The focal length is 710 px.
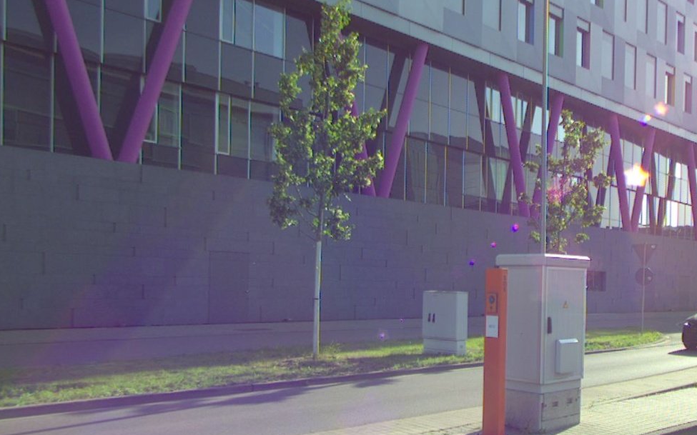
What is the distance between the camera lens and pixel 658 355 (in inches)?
620

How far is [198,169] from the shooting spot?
1002 inches

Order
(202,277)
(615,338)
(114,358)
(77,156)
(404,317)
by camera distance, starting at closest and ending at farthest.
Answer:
1. (114,358)
2. (615,338)
3. (77,156)
4. (202,277)
5. (404,317)

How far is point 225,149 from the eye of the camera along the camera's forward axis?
31.1m

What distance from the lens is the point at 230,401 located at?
31.7 feet

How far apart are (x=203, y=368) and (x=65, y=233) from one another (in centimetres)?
1073

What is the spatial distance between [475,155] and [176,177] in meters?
18.8

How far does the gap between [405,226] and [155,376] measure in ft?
64.3

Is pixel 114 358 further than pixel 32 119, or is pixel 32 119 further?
pixel 32 119

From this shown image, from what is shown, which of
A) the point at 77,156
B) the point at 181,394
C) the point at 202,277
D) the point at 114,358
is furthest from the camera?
the point at 202,277

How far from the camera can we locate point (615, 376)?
11.8 meters

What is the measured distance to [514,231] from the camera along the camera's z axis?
35089mm

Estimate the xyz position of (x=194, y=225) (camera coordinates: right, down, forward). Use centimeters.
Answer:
(-502, 30, 2411)

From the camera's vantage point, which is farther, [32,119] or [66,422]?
[32,119]

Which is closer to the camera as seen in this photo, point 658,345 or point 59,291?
point 658,345

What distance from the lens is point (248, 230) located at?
25383mm

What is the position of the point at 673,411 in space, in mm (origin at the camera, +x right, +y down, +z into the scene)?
(3875, 2219, 7991)

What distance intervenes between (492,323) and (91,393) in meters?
5.86

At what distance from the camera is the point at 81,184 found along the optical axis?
2194cm

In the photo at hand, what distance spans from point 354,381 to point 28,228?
13211 millimetres

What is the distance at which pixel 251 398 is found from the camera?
9901 mm

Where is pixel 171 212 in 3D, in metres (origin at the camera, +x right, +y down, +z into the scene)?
(-5.64, -0.10, 23.62)

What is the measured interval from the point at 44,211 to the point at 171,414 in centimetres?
1449
